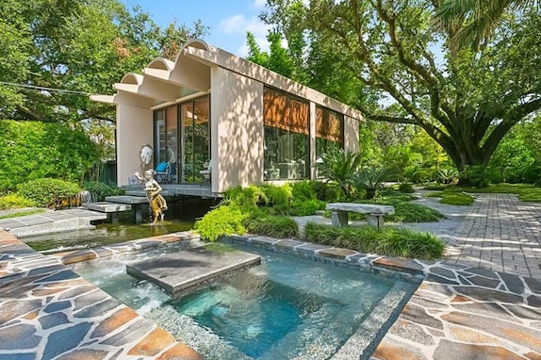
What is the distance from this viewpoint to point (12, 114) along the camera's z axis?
1264 cm

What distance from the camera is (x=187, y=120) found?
34.0 ft

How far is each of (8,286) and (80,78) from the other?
12.1m

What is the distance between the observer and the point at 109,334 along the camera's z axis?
213 cm

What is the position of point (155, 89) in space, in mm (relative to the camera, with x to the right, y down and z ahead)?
(-4018, -3195, 9833)

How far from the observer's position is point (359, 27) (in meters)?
11.0

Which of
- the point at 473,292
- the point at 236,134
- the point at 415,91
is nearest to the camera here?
the point at 473,292

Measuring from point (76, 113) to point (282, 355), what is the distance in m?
15.4

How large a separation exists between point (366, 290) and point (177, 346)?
7.20ft

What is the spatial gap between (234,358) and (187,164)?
356 inches

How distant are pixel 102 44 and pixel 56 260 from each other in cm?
1220

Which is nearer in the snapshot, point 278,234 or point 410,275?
point 410,275

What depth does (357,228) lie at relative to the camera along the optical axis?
484 centimetres

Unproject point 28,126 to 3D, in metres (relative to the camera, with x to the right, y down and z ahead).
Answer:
(-8.68, -1.93, 10.33)

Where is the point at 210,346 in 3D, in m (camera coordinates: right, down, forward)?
(-0.49, 1.37, 2.32)

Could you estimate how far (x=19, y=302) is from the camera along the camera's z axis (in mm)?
2688

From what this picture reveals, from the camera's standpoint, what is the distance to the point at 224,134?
7.55m

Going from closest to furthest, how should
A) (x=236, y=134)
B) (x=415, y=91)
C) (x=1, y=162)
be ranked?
(x=236, y=134) < (x=1, y=162) < (x=415, y=91)

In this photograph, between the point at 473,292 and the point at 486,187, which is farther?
the point at 486,187

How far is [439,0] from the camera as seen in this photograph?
11.2m

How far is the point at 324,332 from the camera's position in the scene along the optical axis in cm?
247

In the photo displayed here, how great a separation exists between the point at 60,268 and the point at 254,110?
6.18 m

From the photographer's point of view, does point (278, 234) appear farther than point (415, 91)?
No
